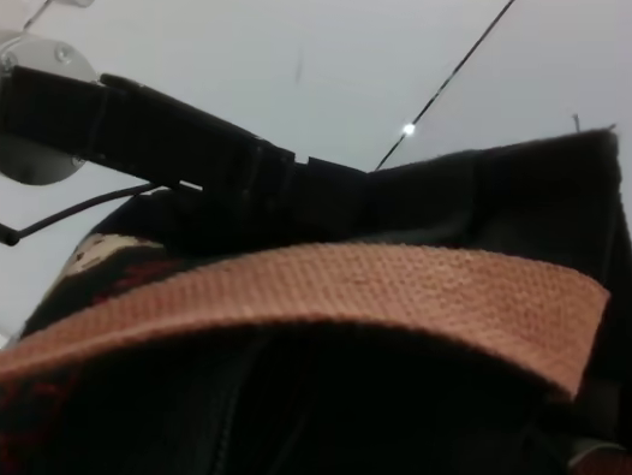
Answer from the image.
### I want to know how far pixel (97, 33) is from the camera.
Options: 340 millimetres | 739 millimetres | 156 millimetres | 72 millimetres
739 millimetres

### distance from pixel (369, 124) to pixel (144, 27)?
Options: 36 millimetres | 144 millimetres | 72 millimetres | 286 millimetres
286 millimetres

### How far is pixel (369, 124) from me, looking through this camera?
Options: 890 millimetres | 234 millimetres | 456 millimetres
890 millimetres

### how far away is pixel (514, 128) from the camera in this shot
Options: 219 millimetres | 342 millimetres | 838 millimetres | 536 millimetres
838 millimetres

